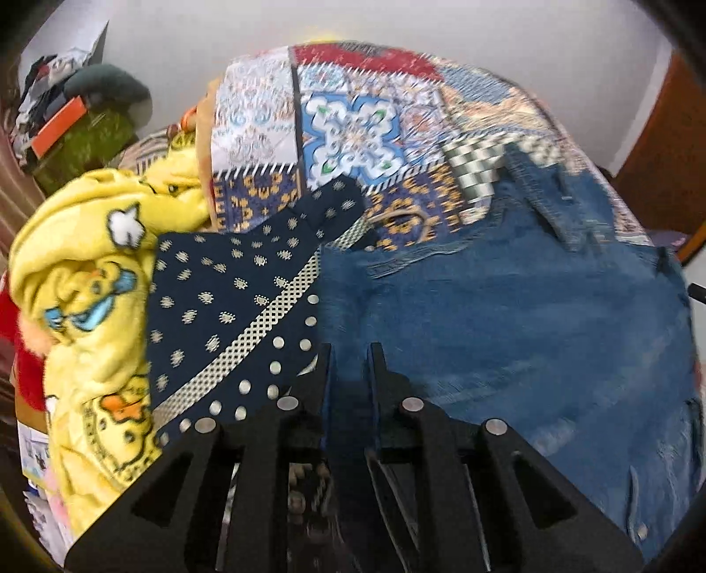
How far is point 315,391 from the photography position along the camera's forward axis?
0.083m

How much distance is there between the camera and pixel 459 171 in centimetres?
26.3

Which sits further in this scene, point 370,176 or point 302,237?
point 370,176

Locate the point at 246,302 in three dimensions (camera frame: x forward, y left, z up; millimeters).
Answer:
(190, 80, -14)

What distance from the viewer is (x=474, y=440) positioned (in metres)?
0.064

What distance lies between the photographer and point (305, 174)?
282 millimetres

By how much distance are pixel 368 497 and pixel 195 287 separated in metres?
0.185

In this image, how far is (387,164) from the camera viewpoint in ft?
1.016

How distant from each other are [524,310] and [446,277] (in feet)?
0.201

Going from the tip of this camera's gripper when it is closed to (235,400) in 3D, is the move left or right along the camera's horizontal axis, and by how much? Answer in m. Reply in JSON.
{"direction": "left", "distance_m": 0.077}

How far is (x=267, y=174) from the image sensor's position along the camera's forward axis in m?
0.266

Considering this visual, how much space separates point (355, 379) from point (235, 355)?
95 millimetres

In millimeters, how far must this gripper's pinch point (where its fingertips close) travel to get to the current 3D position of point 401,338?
30

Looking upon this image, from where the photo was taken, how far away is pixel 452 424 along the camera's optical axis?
6.7cm

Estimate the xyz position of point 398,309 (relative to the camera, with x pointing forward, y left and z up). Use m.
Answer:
(0.157, -0.026, -0.015)

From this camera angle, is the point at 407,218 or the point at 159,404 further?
the point at 407,218

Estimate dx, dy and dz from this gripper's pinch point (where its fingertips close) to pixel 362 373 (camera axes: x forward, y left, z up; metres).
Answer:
(-0.008, -0.004, -0.007)

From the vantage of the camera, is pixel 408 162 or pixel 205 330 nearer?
pixel 205 330

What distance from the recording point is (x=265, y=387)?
0.527 feet

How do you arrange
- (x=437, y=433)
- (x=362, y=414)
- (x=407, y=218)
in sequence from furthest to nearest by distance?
(x=407, y=218)
(x=362, y=414)
(x=437, y=433)

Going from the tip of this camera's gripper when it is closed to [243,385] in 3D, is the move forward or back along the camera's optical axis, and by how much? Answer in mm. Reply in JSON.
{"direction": "forward", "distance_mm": 28}

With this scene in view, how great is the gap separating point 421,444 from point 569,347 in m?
0.150

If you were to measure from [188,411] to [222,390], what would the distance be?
31 millimetres

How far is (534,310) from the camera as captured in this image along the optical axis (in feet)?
0.517

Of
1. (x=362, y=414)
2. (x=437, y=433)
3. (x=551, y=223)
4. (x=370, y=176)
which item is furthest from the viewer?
(x=370, y=176)

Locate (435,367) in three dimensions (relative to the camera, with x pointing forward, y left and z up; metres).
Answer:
(0.137, -0.044, -0.045)

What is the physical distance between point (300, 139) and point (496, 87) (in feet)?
1.194
